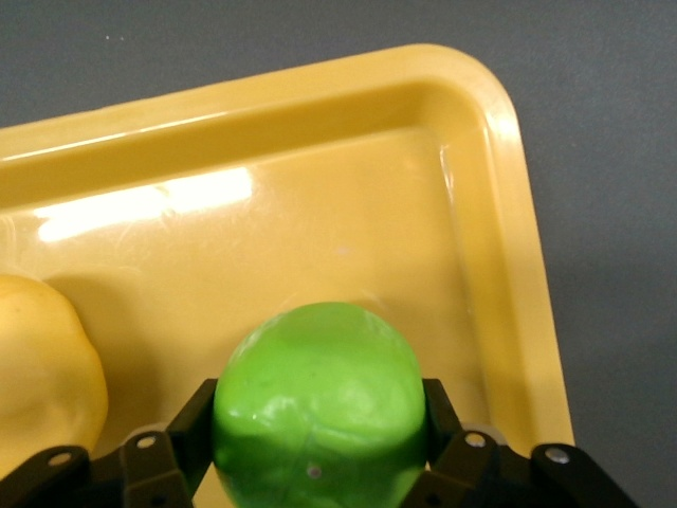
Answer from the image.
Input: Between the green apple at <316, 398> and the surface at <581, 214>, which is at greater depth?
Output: the surface at <581, 214>
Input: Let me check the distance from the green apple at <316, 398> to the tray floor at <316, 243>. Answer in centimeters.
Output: about 8.1cm
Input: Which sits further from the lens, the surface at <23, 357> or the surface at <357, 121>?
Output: the surface at <357, 121>
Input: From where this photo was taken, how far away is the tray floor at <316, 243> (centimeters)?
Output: about 18.7cm
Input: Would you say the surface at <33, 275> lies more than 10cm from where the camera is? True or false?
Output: true
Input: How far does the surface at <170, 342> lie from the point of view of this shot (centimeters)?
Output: about 18.8cm
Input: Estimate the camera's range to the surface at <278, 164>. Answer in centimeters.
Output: about 18.6cm
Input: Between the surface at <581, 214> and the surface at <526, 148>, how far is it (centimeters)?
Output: about 4.0cm
